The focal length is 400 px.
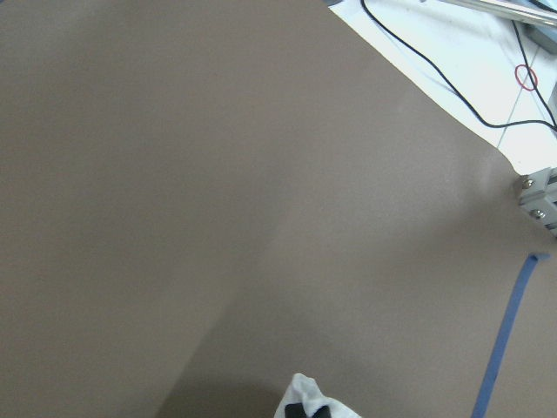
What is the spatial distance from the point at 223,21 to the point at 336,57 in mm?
89

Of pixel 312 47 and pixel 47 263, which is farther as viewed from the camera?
pixel 312 47

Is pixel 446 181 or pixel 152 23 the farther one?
pixel 446 181

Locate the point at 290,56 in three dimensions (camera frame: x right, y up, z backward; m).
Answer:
(0.008, 0.114, -0.296)

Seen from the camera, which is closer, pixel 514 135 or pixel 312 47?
pixel 312 47

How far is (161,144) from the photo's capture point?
0.799ft

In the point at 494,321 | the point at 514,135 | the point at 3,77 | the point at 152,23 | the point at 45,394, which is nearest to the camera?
the point at 45,394

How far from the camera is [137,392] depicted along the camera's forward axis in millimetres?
203

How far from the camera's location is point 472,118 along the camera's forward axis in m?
0.505

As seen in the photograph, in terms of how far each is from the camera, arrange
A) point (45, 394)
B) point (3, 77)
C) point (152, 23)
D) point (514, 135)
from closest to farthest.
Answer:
point (45, 394) < point (3, 77) < point (152, 23) < point (514, 135)

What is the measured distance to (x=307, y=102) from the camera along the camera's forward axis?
290 mm

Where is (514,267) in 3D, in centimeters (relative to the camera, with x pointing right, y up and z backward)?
(18.4, -4.4, -31.6)

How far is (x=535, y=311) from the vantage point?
0.312m

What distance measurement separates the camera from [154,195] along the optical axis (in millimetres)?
234

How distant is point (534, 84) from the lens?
1.864 feet

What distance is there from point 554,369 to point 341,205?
0.207 metres

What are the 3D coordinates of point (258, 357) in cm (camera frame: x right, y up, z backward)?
(-1.1, -8.2, -22.8)

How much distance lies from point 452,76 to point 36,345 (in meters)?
0.521

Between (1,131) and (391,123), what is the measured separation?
255 mm

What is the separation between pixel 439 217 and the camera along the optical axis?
0.996 ft

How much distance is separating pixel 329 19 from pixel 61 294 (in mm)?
271

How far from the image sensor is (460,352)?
277mm

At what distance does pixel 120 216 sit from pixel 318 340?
0.135m
